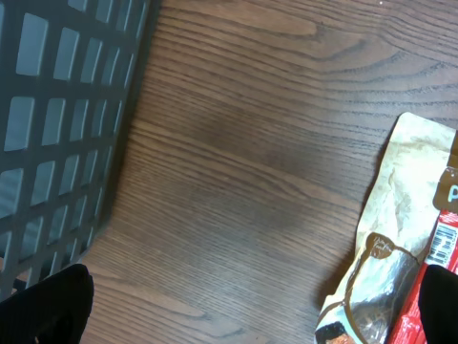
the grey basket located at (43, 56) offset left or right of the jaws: left 4 inches
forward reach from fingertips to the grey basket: 3 inches
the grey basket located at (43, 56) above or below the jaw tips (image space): above
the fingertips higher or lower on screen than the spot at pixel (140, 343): higher
